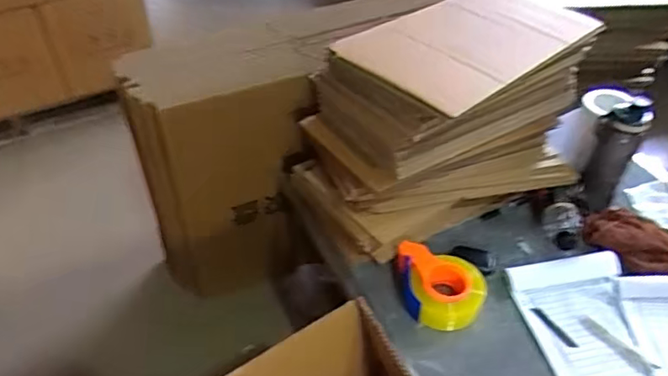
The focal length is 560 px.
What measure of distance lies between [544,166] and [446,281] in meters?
0.320

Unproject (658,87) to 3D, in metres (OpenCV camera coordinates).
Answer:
(1.269, -0.390, 2.267)

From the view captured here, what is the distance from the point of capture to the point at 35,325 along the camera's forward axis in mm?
1577

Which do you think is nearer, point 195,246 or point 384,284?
point 384,284

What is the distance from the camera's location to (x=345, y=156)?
99.0cm

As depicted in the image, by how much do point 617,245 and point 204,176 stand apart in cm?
86.2

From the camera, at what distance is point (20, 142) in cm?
198.7

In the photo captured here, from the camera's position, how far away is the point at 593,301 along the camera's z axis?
0.990 meters

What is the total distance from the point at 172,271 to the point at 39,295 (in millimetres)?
468

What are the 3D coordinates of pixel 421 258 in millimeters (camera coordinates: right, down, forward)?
(156, 128, 999)

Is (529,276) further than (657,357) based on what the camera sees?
Yes

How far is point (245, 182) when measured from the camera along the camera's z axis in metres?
1.252

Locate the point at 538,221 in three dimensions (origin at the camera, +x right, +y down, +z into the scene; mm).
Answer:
(407, 70, 1126)

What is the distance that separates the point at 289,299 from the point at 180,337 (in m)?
0.319

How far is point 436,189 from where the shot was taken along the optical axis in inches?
41.83

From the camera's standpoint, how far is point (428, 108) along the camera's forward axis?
86.7 cm

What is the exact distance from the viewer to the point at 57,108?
2013 millimetres

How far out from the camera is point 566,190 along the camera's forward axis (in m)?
1.136

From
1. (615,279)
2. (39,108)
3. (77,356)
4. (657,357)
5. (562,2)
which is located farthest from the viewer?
(39,108)

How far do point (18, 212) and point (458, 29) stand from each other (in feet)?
5.946

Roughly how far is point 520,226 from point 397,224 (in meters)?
0.288

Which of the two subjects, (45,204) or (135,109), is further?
(45,204)

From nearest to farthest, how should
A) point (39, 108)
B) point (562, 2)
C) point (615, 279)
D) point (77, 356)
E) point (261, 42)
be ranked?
point (615, 279) → point (261, 42) → point (77, 356) → point (562, 2) → point (39, 108)
